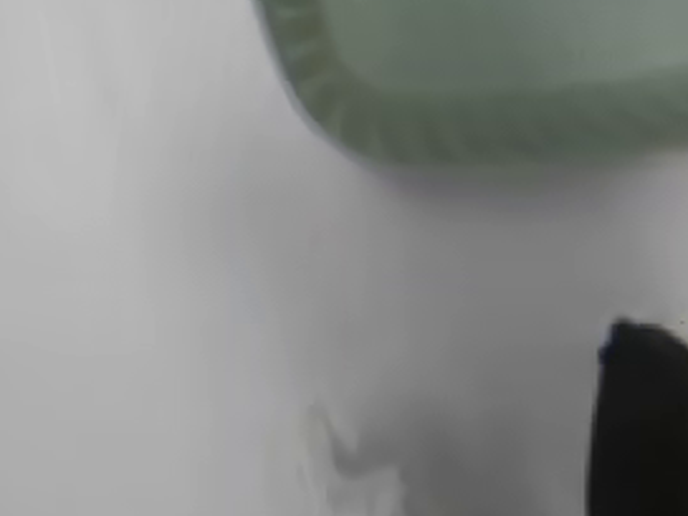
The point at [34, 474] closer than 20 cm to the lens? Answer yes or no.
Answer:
no
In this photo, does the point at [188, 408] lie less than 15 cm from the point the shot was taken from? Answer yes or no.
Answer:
no
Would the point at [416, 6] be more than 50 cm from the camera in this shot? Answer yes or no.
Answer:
no
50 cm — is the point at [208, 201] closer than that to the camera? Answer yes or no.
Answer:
yes
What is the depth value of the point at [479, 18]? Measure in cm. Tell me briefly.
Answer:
About 32.8 cm from the camera.
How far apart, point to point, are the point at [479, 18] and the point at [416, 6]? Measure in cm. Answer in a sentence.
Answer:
The distance is about 1.7 cm.
